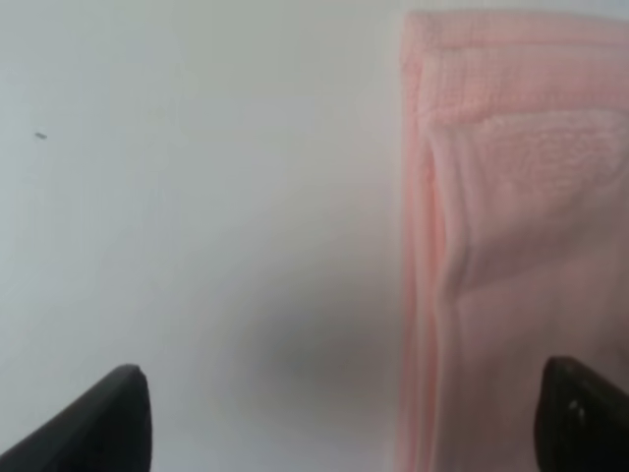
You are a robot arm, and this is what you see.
Input: Depth reading at point [471, 294], in m? Number only.
Output: 0.158
Input: what's the real distance point [490, 372] to point [498, 85]
Answer in m. Number only.
Output: 0.076
Input: distance point [182, 362] and point [239, 351]
Answer in m. Number only.
Output: 0.014
Input: Guess how far point [490, 372] is from the lens. Answer in m. Number only.
Output: 0.161
Input: I'd like to know the distance between point [471, 294] and point [307, 208]. Answer in m. Number only.
Output: 0.049
Input: From this vantage point, how far off is point [239, 351], in m? Number only.
Output: 0.154
Input: I'd like the distance from the camera to point [498, 85]. Answer in m. Number only.
Output: 0.155
Input: What's the camera depth reading for point [491, 152], in m? Number only.
Output: 0.155
